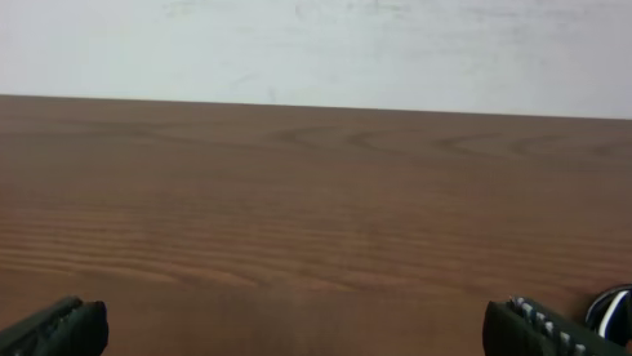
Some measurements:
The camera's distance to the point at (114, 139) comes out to 51.2 centimetres.
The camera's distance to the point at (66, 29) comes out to 56.6 centimetres.
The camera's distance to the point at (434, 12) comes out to 55.4 centimetres.
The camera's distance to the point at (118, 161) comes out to 46.8 centimetres.
